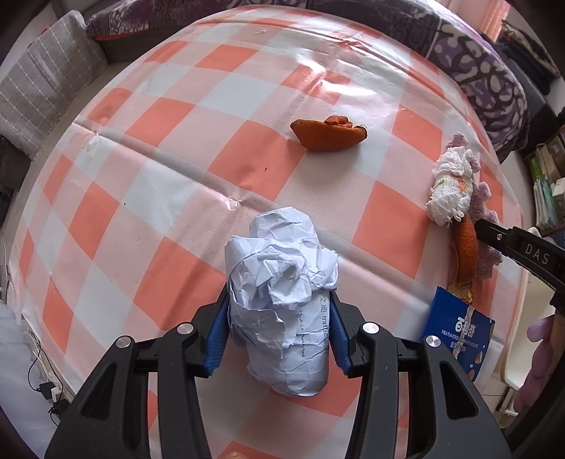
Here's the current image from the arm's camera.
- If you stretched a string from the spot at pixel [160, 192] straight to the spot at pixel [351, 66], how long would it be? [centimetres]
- approximately 23.3 cm
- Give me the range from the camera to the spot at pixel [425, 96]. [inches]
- approximately 6.7 in
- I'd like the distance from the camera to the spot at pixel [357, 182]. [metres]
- approximately 0.148 m
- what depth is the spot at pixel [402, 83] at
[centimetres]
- approximately 17.4 cm
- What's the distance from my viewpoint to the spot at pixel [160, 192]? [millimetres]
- approximately 143 mm
